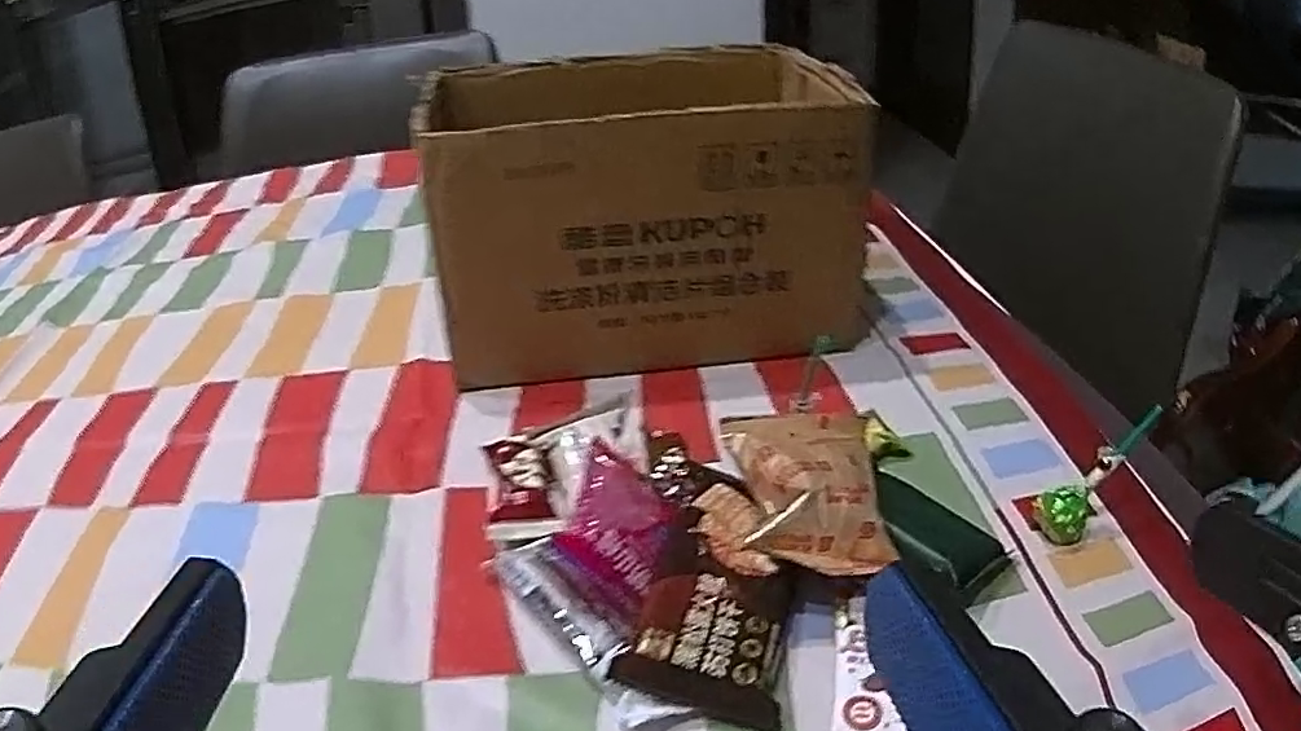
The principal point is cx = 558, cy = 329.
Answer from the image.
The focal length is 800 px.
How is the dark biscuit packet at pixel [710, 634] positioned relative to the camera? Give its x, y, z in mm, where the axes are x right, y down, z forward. (54, 101, 260)
